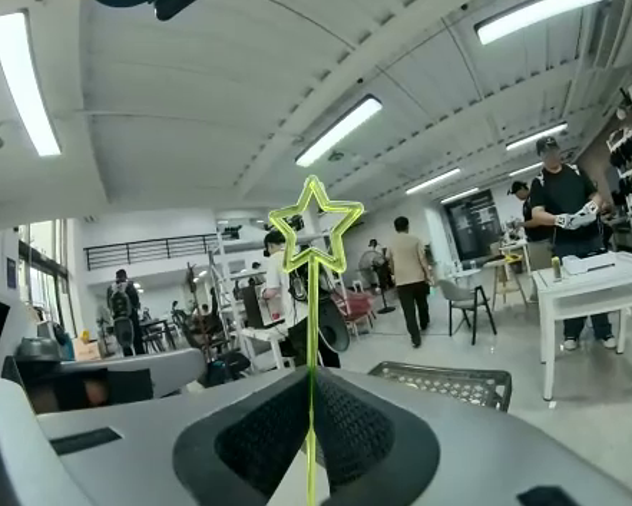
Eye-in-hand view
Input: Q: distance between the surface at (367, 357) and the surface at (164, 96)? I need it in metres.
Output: 3.41 m
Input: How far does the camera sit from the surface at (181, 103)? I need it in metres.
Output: 1.50 m
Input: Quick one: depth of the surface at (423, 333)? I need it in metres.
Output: 2.69 m
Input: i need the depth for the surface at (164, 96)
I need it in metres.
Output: 1.35 m
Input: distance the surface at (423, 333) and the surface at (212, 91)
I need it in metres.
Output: 3.62 m
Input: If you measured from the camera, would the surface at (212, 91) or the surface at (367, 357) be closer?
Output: The surface at (212, 91)
